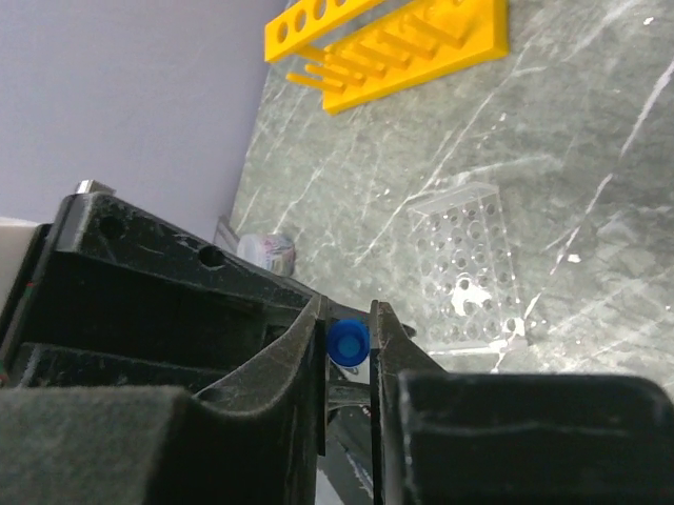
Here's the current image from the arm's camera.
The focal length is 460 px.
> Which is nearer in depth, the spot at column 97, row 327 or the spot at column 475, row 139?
spot at column 97, row 327
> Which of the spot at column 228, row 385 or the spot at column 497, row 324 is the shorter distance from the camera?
spot at column 228, row 385
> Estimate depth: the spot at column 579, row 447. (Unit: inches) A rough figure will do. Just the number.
1
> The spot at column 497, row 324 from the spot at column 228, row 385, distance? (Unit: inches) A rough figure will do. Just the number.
13
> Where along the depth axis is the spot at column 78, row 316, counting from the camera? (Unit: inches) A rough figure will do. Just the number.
6
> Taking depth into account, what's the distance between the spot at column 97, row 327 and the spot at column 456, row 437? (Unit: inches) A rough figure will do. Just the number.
6
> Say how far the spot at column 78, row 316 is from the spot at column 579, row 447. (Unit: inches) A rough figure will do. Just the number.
6
